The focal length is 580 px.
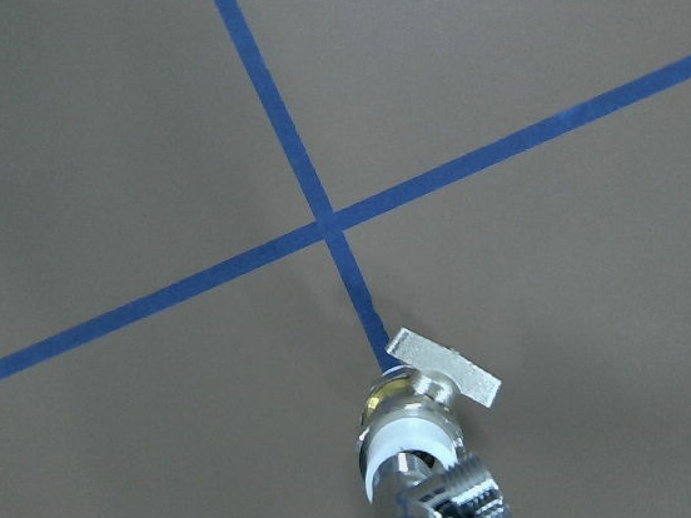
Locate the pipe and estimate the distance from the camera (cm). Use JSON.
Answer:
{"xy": [461, 493], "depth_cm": 16.5}

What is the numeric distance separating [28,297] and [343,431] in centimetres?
17.6

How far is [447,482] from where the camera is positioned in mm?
168

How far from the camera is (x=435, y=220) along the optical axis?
0.924ft

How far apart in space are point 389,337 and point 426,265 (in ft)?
0.131

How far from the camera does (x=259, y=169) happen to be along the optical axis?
287 millimetres

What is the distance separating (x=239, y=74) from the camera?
0.932 ft

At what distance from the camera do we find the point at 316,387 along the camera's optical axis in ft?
0.964

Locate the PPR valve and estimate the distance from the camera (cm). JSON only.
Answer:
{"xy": [411, 417], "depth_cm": 22.8}

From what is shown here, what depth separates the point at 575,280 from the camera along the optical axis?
0.278 m

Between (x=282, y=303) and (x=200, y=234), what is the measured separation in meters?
0.054

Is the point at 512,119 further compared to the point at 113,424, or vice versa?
the point at 113,424

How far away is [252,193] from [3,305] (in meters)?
0.144

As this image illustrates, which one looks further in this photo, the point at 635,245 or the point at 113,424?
the point at 113,424

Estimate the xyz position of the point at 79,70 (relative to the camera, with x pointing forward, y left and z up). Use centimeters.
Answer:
(29.1, 13.3, 9.5)

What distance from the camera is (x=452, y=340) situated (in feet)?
0.938

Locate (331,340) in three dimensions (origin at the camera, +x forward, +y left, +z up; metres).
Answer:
(0.291, 0.007, -0.041)

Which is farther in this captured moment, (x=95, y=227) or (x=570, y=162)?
(x=95, y=227)

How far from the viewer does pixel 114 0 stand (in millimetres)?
287
